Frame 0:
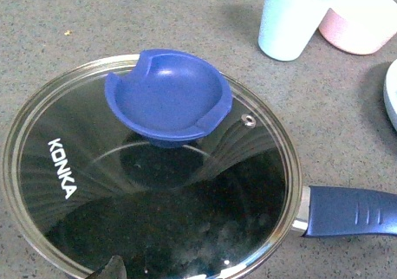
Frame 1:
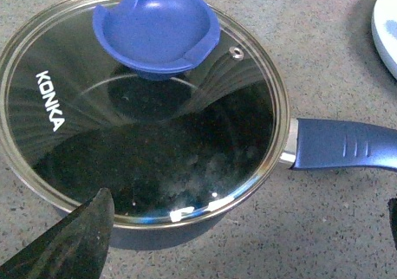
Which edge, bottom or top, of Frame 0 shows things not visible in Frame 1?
Top
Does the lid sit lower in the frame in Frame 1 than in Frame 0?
No
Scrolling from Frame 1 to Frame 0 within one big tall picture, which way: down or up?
Up
